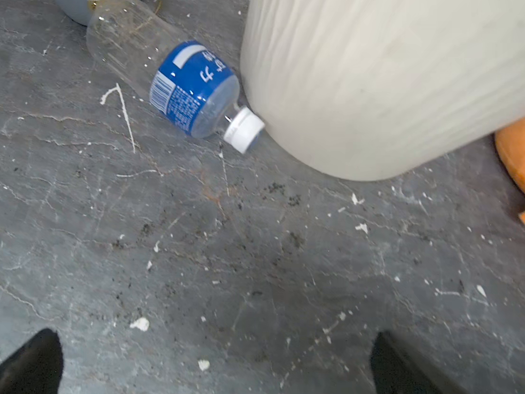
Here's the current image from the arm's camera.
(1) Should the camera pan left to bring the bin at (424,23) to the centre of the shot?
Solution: no
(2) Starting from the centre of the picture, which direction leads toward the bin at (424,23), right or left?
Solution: right
